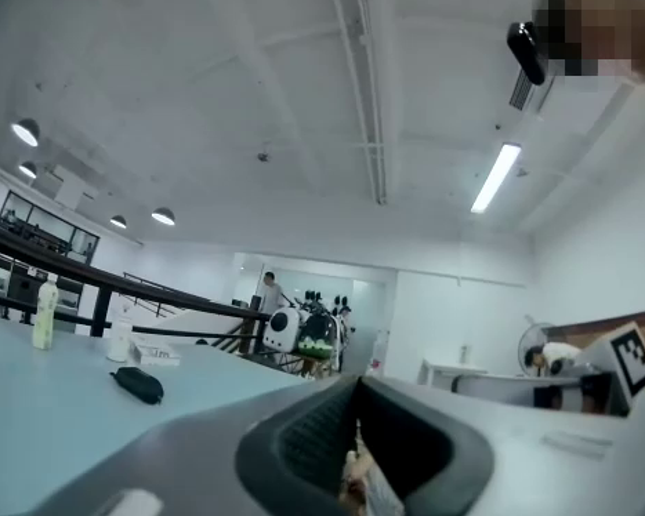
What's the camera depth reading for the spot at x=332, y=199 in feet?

14.0 ft.

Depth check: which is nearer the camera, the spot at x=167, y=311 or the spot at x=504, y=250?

The spot at x=504, y=250.

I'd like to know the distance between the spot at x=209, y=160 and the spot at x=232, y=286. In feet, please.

8.8 ft.

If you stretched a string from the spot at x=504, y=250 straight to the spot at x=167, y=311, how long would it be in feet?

24.6 ft.

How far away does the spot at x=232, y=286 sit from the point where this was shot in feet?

15.0 ft.

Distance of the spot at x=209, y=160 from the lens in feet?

12.6 ft.

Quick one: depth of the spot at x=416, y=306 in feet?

10.6 ft.

